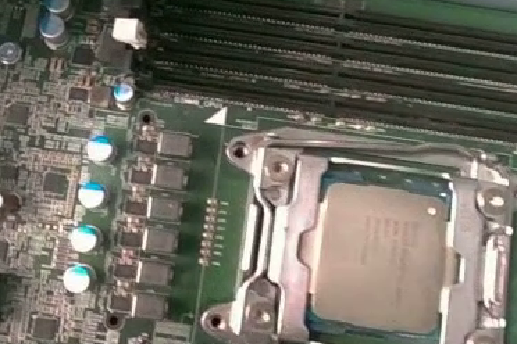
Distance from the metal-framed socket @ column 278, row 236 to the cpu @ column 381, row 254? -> 32 mm.
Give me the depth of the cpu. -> 172 mm.
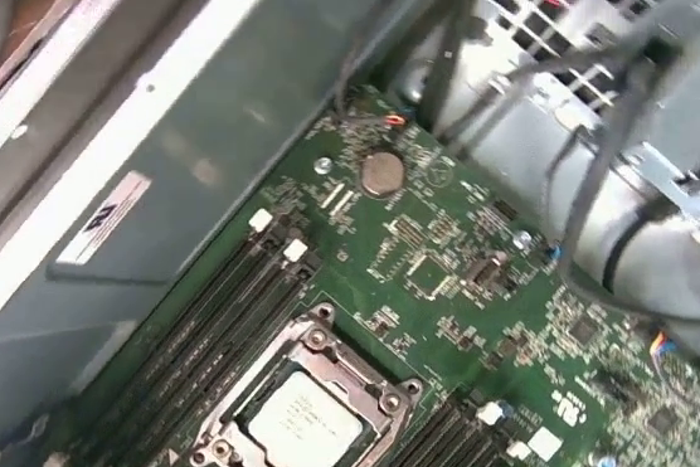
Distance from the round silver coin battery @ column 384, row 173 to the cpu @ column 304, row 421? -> 123 mm.
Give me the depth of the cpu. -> 236 mm.
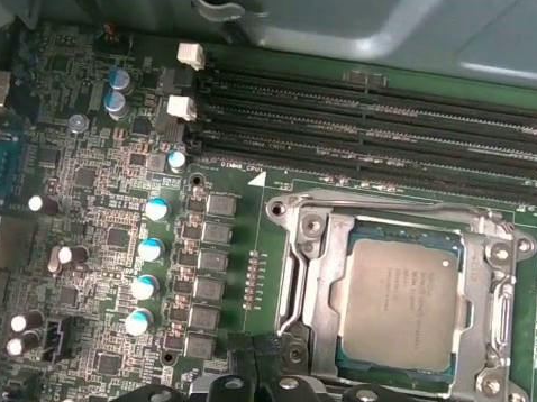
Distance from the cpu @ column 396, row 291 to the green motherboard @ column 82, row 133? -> 133 mm.
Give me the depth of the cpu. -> 159 mm.
